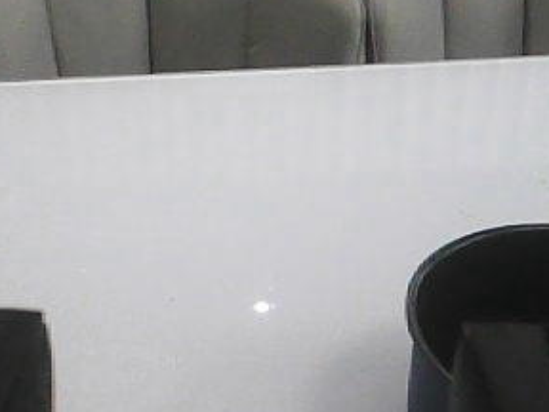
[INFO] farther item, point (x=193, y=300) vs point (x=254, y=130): point (x=254, y=130)
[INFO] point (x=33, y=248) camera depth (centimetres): 63.5
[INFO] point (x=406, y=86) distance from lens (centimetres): 89.0
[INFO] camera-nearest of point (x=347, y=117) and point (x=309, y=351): point (x=309, y=351)
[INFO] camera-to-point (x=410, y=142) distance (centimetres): 78.9
